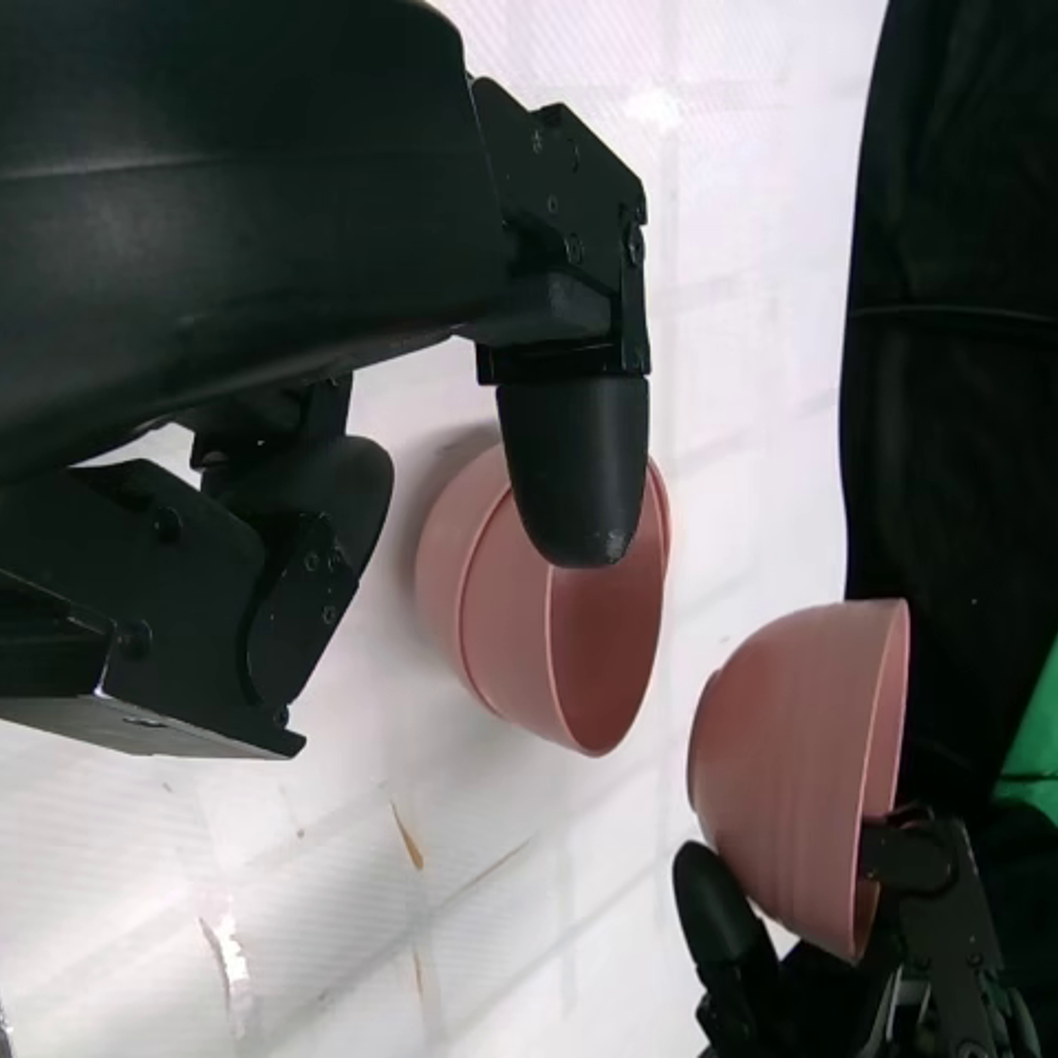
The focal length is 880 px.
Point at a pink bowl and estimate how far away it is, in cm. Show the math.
Position in the image: (799, 726)
Endpoints: (774, 917), (811, 609)
Size in pixels = √((811 - 774)² + (917 - 609)²) = 310 px
Physical size ≈ 9.5 cm
Depth = focal length × physical size / size in pixels = 880 × 9.5 / 310 = 27.0 cm
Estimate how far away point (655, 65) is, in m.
0.375
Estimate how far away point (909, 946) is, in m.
0.228
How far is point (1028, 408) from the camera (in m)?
0.827
